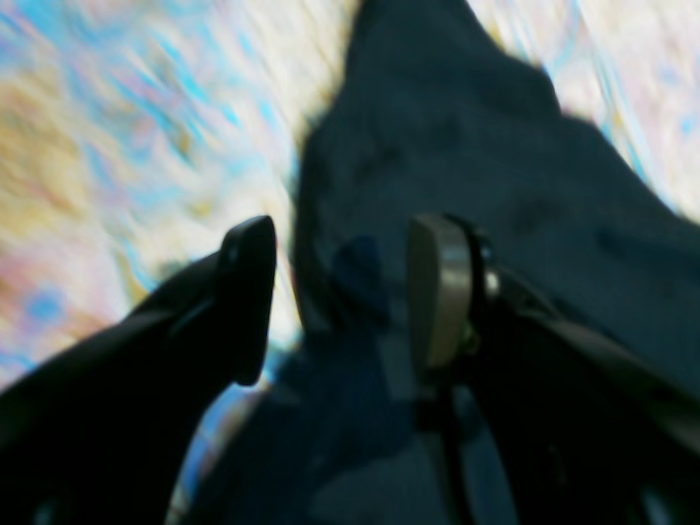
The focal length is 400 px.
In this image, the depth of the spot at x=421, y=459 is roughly 16.8 cm.
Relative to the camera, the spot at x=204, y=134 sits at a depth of 18.7 cm.
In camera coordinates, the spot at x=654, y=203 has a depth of 20.1 cm.
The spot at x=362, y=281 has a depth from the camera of 18.0 cm.
